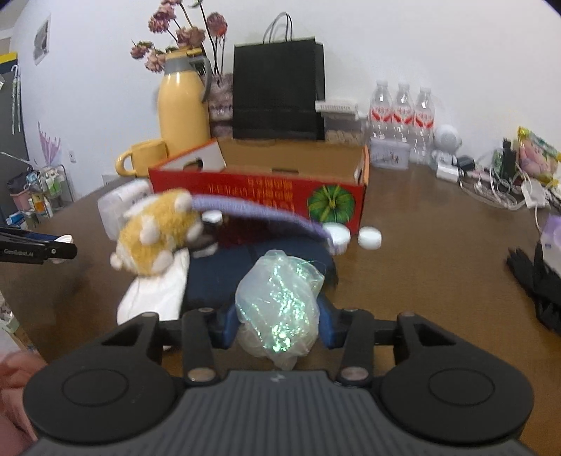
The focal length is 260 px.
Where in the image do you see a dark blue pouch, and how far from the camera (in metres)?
(224, 273), 0.224 metres

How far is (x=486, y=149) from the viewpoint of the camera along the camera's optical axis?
0.571 metres

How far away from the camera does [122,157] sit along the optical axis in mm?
530

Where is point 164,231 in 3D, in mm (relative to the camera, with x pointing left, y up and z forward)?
(108, 3, 229)

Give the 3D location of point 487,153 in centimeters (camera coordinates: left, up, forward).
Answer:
(-62.1, 24.3, 57.5)

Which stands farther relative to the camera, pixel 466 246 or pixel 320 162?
pixel 320 162

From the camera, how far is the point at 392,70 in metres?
0.582

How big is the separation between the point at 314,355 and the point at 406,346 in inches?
5.05

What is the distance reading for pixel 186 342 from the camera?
70 mm

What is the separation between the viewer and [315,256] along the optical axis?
0.242 meters

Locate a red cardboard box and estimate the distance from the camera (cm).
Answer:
[266,196], 33.6 cm

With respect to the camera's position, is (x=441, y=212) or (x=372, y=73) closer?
(x=441, y=212)

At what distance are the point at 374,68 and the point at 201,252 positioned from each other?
680 mm

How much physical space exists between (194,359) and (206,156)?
0.516 m

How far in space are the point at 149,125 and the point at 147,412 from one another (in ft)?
3.857

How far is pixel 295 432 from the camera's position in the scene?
0.038m

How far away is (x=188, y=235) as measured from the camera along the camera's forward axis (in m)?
0.254

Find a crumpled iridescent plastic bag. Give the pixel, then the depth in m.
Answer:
(278, 298), 0.125 m

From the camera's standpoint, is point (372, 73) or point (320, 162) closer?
point (320, 162)

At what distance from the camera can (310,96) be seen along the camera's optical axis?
1.980 ft
